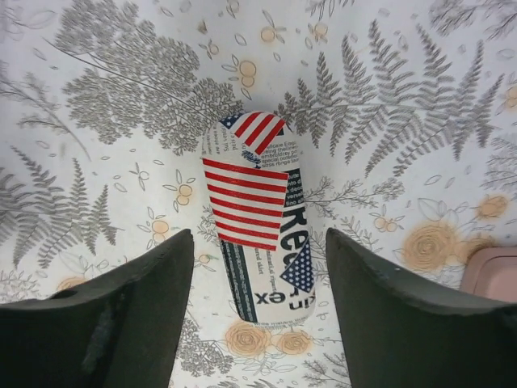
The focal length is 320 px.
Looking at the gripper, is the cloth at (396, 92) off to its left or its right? right
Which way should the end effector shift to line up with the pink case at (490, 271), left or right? right
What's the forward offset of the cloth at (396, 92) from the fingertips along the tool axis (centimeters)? 11.0 cm
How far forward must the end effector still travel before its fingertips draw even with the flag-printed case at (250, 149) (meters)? 0.061 m
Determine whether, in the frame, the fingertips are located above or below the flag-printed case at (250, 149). below
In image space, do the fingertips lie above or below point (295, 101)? below
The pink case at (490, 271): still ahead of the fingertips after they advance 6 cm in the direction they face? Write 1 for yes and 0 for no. 0
